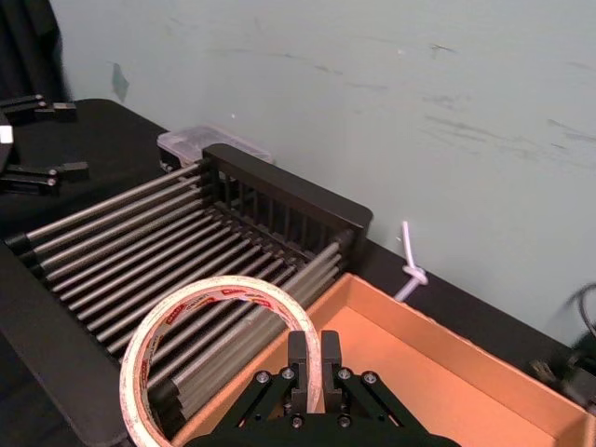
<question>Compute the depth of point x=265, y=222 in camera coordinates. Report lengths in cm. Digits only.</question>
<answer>42.3</answer>
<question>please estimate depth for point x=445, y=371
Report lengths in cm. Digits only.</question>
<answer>30.6</answer>
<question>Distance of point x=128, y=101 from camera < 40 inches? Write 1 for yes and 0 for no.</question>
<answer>1</answer>
